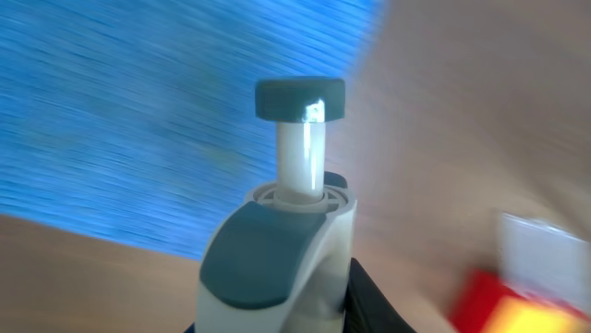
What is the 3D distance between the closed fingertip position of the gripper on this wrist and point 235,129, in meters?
0.202

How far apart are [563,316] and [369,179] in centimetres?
28.2

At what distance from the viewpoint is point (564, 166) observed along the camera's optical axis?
356 mm

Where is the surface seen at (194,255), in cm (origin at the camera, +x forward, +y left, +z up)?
(31.0, 9.8, -9.1)

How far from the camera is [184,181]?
0.936 ft

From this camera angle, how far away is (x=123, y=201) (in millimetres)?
282

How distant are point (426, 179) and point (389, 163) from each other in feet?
0.166

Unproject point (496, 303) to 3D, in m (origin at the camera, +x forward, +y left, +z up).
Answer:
(0.340, -0.237, -0.156)

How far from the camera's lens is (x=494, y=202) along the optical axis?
35.4cm

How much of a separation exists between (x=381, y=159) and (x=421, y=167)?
0.049m

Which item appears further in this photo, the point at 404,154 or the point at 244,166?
the point at 404,154

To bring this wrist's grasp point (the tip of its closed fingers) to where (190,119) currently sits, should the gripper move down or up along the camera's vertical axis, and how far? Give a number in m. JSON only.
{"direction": "up", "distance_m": 0.079}

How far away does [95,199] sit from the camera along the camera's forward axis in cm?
27.7

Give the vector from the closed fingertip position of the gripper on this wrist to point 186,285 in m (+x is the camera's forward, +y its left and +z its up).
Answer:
(0.222, 0.110, -0.090)

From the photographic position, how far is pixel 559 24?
0.303m

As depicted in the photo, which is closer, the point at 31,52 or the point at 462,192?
the point at 31,52

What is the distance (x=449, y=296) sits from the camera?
15.14 inches

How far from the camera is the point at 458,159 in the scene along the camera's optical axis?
0.330m

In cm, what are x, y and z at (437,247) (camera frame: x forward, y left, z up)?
(36.0, -17.9, -9.6)

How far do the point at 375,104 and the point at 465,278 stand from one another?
0.864ft

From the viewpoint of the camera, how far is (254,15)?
0.253 meters

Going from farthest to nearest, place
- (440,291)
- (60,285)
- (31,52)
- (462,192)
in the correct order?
1. (440,291)
2. (462,192)
3. (60,285)
4. (31,52)

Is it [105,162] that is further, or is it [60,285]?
[60,285]

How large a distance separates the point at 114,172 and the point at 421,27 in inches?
12.48

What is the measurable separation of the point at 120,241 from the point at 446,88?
0.361 m

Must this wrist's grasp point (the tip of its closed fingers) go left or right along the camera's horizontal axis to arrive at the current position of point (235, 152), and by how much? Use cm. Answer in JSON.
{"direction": "left", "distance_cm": 5.2}

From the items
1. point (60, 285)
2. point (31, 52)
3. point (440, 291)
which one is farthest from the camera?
point (440, 291)
